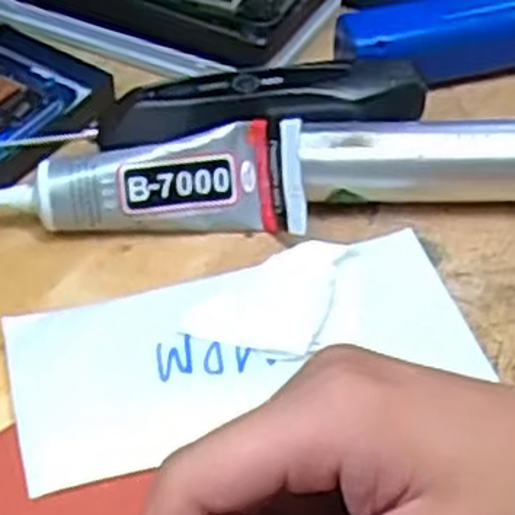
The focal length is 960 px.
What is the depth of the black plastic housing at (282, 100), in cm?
42.2
